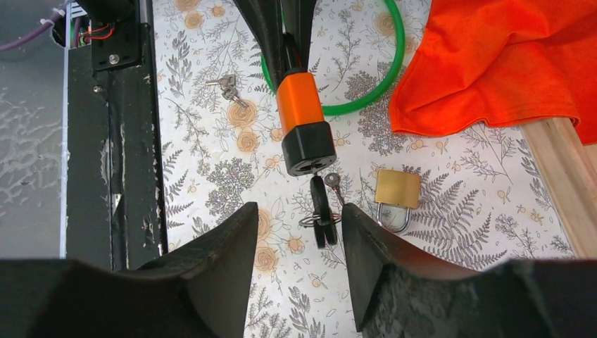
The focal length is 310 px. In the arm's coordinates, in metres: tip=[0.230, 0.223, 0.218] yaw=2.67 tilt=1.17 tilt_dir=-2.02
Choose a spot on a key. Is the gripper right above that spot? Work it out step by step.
Key: at (332, 177)
Going straight down, the gripper lands at: (316, 240)
Error right in the picture ≈ 0.022 m
Error up in the picture ≈ 0.074 m
Picture right, in the arm's axes = (cos(yaw), sin(yaw)) = (cos(2.67), sin(2.67)) = (-0.891, 0.454)
Picture up, in the arm's axes = (-sin(yaw), cos(yaw)) = (-0.454, -0.891)
Move = error right × picture right + error up × picture up = 0.022 × (-0.891, 0.454) + 0.074 × (-0.454, -0.891) = (-0.053, -0.056) m
Target = tip + move = (0.230, 0.223) + (-0.053, -0.056) = (0.177, 0.167) m
Distance to move = √((-0.053)² + (-0.056)²) = 0.077 m
Lined up (within 0.02 m)? 0.077 ≥ 0.02, so no
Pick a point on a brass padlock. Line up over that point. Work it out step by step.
Brass padlock: at (398, 183)
Going straight down, the gripper lands at: (316, 240)
Error right in the picture ≈ 0.095 m
Error up in the picture ≈ 0.060 m
Picture right, in the arm's axes = (cos(yaw), sin(yaw)) = (cos(2.67), sin(2.67)) = (-0.891, 0.454)
Picture up, in the arm's axes = (-sin(yaw), cos(yaw)) = (-0.454, -0.891)
Move = error right × picture right + error up × picture up = 0.095 × (-0.891, 0.454) + 0.060 × (-0.454, -0.891) = (-0.112, -0.010) m
Target = tip + move = (0.230, 0.223) + (-0.112, -0.010) = (0.118, 0.213) m
Distance to move = √((-0.112)² + (-0.010)²) = 0.112 m
Lined up already (within 0.02 m)? 0.112 ≥ 0.02, so no
